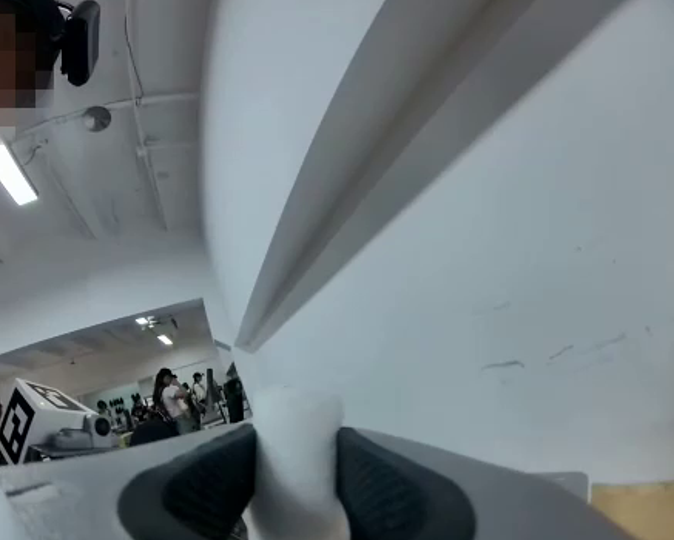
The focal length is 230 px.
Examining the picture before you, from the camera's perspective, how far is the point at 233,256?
1328 millimetres

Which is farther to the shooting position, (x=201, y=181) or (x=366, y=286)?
(x=201, y=181)

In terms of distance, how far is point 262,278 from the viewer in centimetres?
99.1

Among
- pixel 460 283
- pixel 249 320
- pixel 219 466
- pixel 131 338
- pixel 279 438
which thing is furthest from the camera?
pixel 131 338

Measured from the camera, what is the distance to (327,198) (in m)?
0.669

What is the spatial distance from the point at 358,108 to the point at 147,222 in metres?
3.182

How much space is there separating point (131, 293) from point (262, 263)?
7.535 ft

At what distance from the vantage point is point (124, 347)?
428.2 cm

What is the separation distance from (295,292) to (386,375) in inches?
24.06

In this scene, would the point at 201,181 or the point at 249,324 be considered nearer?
the point at 249,324

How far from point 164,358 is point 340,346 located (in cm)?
618.0

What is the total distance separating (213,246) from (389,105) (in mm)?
2107

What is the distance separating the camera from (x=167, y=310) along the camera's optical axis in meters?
2.218

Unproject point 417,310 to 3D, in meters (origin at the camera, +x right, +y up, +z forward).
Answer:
(0.188, -0.091, 0.533)

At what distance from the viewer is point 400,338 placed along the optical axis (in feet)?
1.914

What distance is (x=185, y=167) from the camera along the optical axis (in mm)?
2065

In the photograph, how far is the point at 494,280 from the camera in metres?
0.384

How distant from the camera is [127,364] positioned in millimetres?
4085

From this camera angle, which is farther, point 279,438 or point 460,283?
point 460,283

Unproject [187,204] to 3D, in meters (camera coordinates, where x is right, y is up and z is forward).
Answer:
(-1.782, 0.868, 2.485)

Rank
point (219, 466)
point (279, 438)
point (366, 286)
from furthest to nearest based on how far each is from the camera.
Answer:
point (366, 286) > point (279, 438) > point (219, 466)

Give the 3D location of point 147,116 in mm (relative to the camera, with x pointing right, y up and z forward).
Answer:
(-1476, 1362, 1412)

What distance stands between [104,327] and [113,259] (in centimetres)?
85.3
